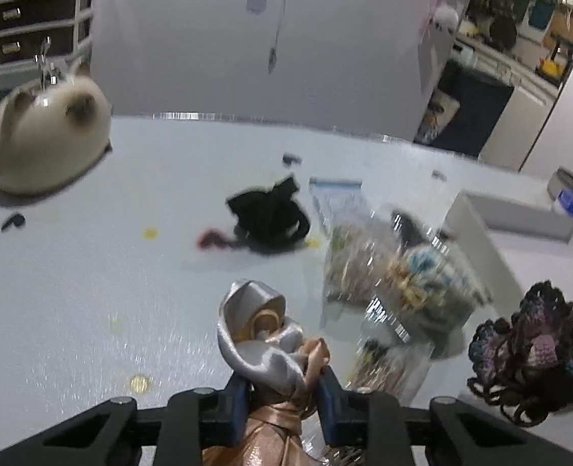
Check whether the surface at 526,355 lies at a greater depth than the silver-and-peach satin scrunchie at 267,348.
yep
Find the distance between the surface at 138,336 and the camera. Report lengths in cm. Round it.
26 centimeters
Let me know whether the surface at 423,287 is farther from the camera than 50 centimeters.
nope
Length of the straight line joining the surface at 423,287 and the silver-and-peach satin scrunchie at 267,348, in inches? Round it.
8 inches
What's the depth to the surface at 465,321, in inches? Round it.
12 inches
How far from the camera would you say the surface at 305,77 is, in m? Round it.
1.14 meters
